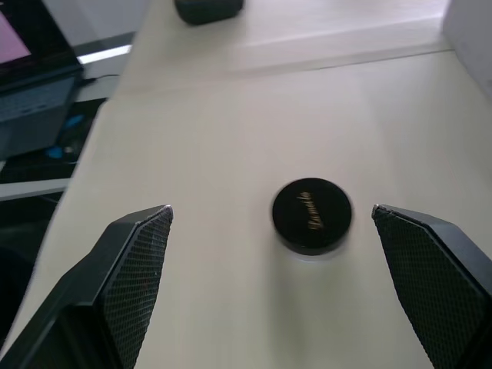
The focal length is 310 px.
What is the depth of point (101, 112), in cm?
34.9
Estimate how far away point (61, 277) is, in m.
0.06
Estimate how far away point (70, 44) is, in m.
0.66
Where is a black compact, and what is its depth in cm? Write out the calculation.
Pixel: (311, 211)
Edge pixels: (272, 217), (351, 217)
Size in pixels = 351 - 272 = 79 px
Physical size ≈ 4.8 cm
Distance = focal length * physical size / size in pixels = 310 * 4.8 / 79 = 18.8 cm
